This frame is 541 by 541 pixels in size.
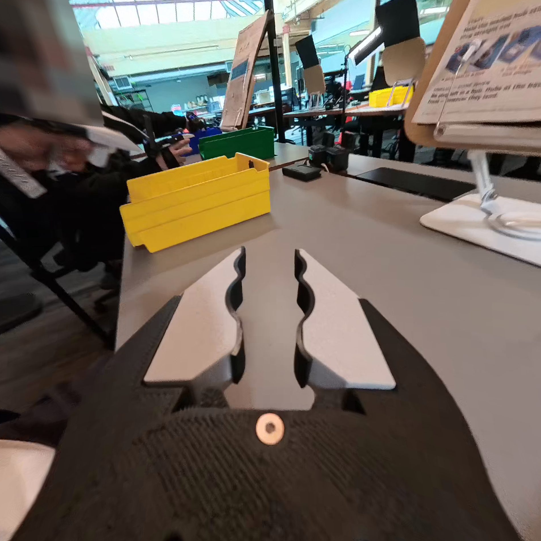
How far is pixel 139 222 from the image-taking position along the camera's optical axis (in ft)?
1.34

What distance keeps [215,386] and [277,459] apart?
30 millimetres

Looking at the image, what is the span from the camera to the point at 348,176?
646 millimetres

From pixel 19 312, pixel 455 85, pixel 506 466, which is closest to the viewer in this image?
pixel 506 466

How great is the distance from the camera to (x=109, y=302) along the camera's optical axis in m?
1.54

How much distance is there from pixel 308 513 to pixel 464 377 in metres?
0.22

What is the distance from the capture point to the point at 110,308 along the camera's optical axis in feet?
4.90

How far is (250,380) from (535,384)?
0.23 meters

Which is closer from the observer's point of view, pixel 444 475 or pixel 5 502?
pixel 444 475

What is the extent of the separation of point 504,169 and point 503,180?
227.5 centimetres

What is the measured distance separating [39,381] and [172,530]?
1.65 metres

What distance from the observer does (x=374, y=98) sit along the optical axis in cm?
190.4

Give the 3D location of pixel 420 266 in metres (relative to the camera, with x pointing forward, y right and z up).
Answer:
(0.304, 0.198, 0.005)

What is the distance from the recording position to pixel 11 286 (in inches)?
78.25

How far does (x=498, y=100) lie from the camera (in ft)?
0.80

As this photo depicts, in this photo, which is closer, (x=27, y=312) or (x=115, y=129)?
(x=27, y=312)

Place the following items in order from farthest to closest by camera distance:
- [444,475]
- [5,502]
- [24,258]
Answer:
1. [24,258]
2. [5,502]
3. [444,475]

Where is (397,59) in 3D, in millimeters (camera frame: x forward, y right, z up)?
(1572, 869, 1446)

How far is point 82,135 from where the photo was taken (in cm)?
31.9

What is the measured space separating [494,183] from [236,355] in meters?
0.64

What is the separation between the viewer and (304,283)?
0.10 meters

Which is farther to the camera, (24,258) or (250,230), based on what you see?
(24,258)

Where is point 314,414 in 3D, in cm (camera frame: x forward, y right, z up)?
(5.2, 1.0, -3.3)
